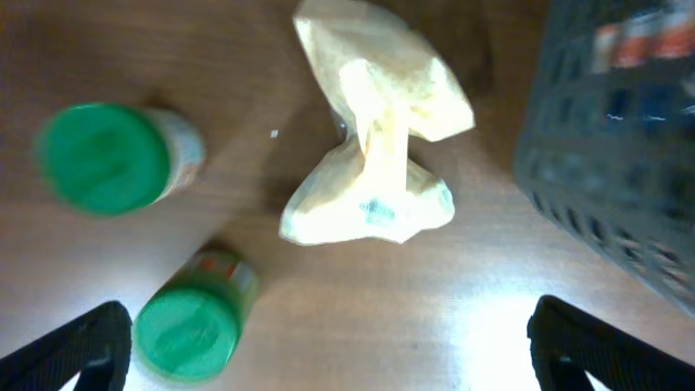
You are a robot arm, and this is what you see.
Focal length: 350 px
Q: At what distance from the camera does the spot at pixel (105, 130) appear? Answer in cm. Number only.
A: 19.9
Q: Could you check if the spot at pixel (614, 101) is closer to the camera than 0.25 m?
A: yes
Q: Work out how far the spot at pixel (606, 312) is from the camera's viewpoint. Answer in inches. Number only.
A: 13.3
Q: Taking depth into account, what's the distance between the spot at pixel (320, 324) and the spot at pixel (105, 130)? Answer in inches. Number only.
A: 8.9
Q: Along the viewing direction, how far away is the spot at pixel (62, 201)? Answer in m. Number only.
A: 0.287
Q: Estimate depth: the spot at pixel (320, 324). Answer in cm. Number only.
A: 32.2
